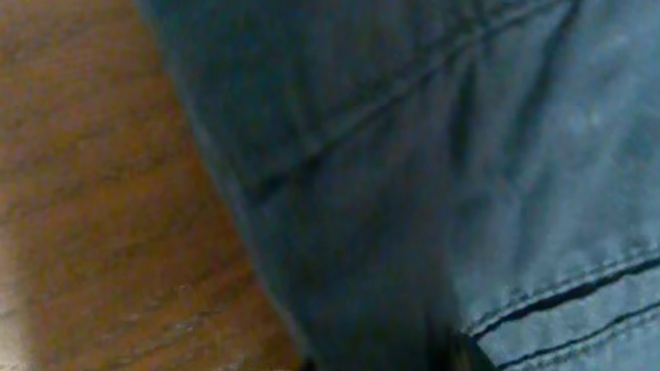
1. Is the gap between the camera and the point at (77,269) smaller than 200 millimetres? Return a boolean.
True
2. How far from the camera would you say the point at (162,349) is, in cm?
~9.1 centimetres.
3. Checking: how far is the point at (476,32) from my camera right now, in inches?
~3.2 inches.
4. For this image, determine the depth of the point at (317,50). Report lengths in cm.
~8.0 centimetres.
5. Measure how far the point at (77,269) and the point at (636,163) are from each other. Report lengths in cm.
~9.7 centimetres.
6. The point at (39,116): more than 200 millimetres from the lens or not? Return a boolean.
False
